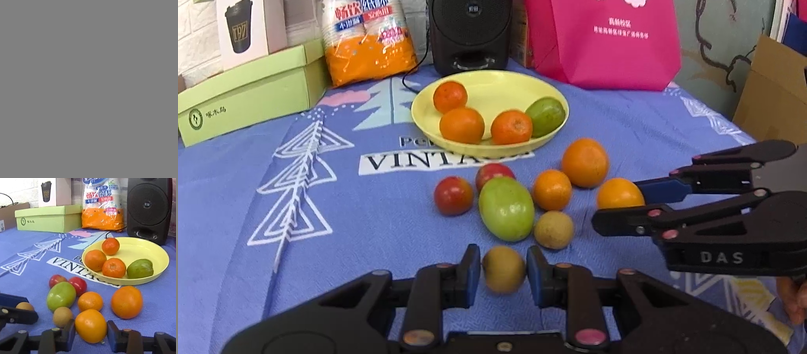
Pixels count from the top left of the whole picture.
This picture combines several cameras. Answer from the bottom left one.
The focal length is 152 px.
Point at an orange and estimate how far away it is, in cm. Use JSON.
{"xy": [90, 325], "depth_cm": 12.2}
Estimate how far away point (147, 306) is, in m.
0.21
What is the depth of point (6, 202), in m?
0.78
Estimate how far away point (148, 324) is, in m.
0.19
